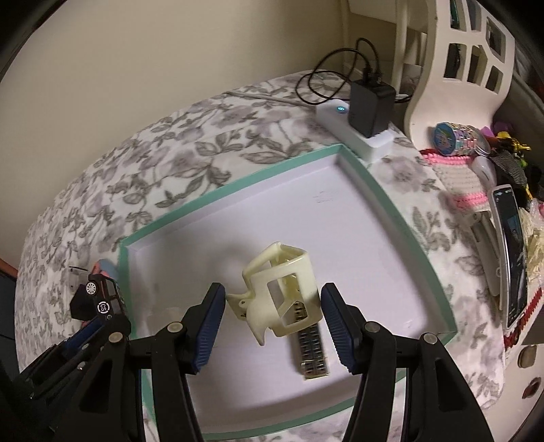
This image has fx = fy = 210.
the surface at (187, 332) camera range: 7.2 cm
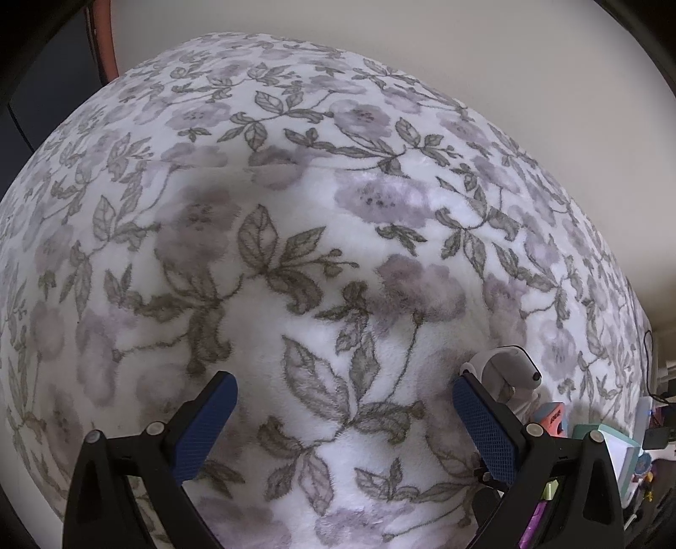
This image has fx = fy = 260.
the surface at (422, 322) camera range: 15.5 cm
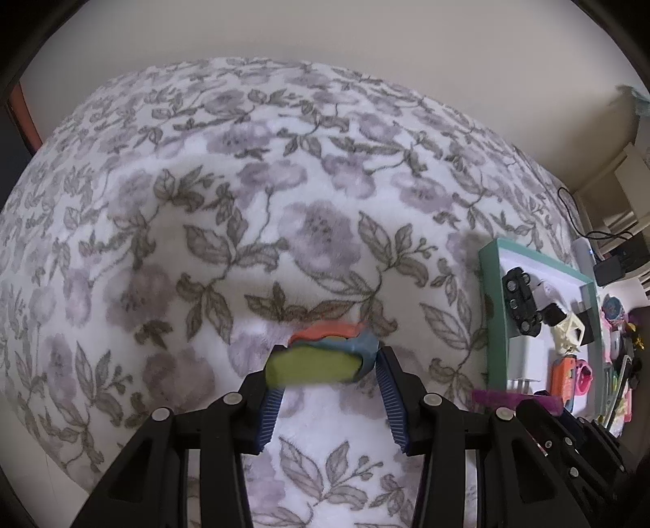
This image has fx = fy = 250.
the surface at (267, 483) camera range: 13.1 cm
